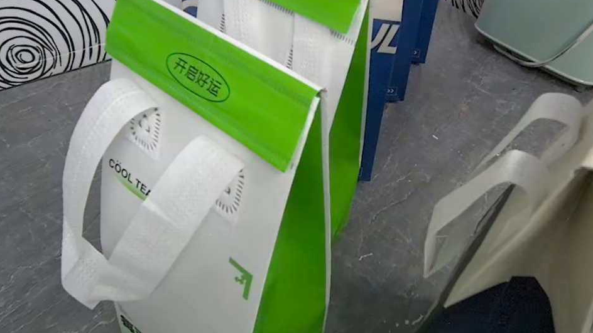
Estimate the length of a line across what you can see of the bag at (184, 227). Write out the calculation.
Real size ≈ 14.9 cm
Opposite edges: (63, 188), (328, 275)
Size in the image = sqrt((328 - 63)^2 + (275 - 188)^2) = 279 px
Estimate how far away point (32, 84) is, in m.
0.558
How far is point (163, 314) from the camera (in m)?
0.244
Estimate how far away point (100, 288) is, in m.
0.213
